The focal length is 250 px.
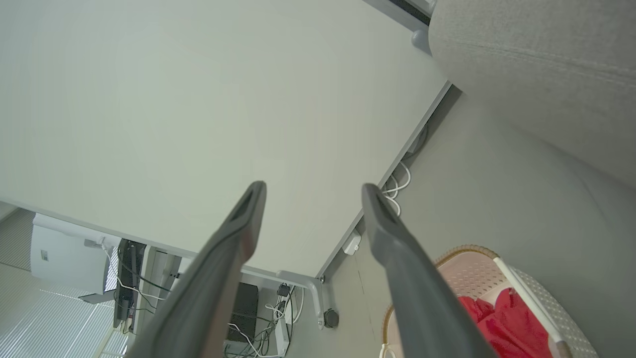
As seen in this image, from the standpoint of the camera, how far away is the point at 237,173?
0.771m

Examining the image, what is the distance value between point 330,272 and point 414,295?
3.719 ft

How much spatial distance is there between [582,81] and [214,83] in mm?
684

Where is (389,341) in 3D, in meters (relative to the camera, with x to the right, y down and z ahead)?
(0.148, 0.331, 0.480)

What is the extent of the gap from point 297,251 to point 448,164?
627 millimetres

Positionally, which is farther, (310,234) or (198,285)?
(310,234)

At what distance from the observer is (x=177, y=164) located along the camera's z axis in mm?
737

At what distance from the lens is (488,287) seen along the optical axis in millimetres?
446

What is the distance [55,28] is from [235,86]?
43.1 cm

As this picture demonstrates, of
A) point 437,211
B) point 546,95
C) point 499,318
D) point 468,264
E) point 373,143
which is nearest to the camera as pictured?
point 546,95

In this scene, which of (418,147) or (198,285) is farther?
(418,147)

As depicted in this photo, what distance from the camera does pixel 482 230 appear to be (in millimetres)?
535

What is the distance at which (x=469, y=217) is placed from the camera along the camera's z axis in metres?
0.578

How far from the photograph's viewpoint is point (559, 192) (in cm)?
42.4

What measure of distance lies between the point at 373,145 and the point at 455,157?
234mm

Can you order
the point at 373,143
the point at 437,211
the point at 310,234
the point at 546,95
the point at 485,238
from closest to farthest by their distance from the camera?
the point at 546,95, the point at 485,238, the point at 437,211, the point at 373,143, the point at 310,234

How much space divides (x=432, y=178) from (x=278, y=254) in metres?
0.630

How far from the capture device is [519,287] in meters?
0.290

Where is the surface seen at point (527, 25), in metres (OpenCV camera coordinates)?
(0.186, -0.134, 0.201)

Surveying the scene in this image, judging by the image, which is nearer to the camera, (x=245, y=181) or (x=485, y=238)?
(x=485, y=238)

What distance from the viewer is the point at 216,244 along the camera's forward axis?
2.93 inches

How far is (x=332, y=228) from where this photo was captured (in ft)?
3.040

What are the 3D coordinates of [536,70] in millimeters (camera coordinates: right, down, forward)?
(192, -93, 201)
